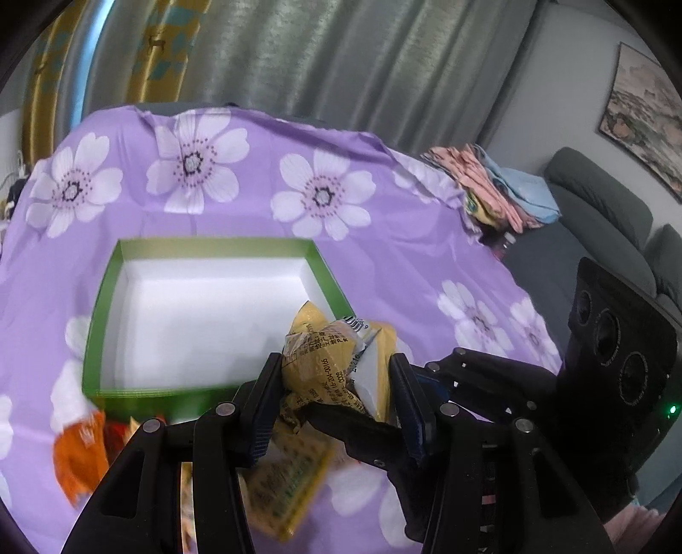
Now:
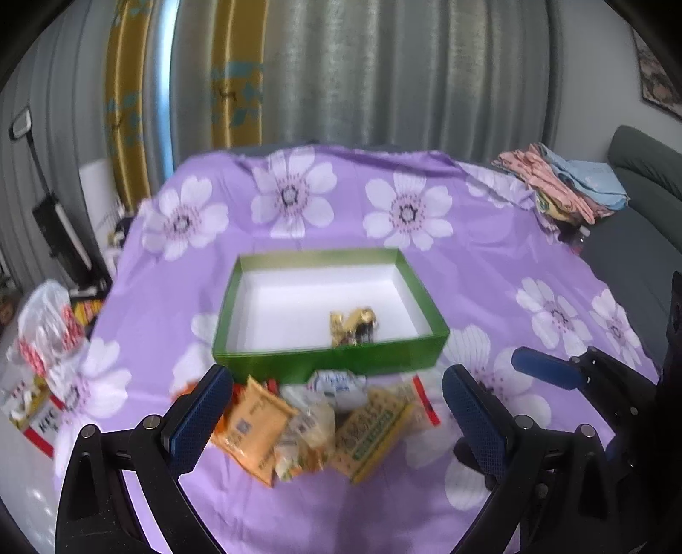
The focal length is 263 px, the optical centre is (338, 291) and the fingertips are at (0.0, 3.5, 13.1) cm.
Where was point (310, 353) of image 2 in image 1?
[199, 392]
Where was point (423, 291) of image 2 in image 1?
[336, 290]
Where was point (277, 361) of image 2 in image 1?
[160, 399]
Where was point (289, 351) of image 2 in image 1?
[174, 389]
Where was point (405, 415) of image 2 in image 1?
[327, 461]
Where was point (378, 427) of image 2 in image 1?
[297, 478]
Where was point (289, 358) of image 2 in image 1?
[174, 397]
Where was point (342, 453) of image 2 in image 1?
[259, 512]
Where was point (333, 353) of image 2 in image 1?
[229, 390]
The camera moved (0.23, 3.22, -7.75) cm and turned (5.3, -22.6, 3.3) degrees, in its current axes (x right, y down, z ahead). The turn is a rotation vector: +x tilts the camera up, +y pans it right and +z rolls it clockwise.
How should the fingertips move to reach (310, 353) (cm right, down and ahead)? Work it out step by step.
Match in image 1: (199, 392)
Lens distortion: too large to triangulate
Depth ≈ 26.2 cm
Right of the camera ≈ -2.9 cm
Down from the camera ≈ 6.4 cm
Offset = (right, down, depth) − fingertips = (-2.9, 6.4, 26.2) − (0.0, 3.5, 13.1) = (-2.9, 2.9, 13.1) cm
Is that point where the fingertips would close? no
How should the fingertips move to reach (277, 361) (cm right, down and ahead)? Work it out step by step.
Match in image 1: (160, 399)
Lens distortion: too large to triangulate
Depth ≈ 26.3 cm
Right of the camera ≈ -6.4 cm
Down from the camera ≈ 7.3 cm
Offset = (right, down, depth) − fingertips = (-6.4, 7.3, 26.3) − (0.0, 3.5, 13.1) = (-6.4, 3.8, 13.2) cm
Is that point where the fingertips would close? no
